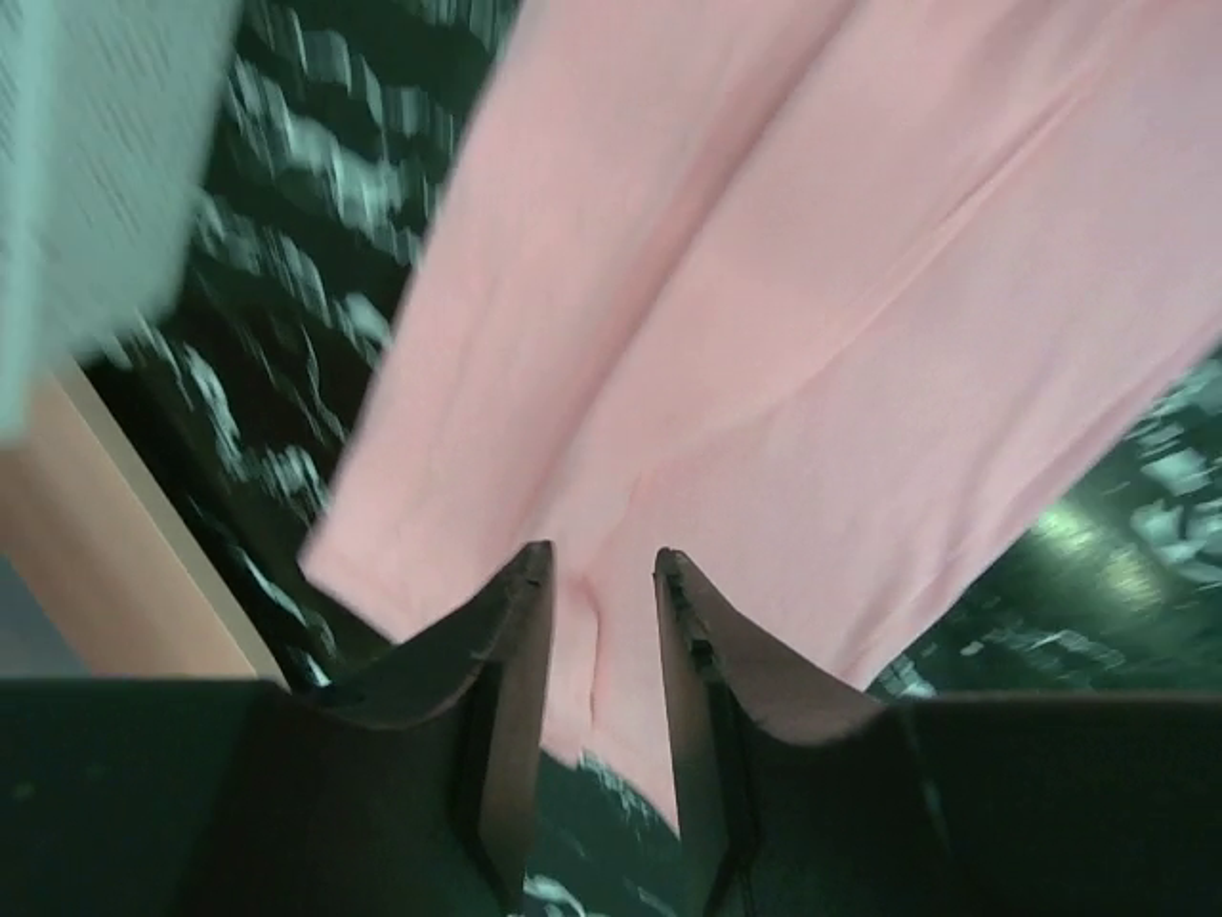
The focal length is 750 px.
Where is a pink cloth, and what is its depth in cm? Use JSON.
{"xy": [795, 287], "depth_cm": 25.2}
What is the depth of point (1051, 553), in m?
0.254
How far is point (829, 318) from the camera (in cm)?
25.3
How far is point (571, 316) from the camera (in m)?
0.292
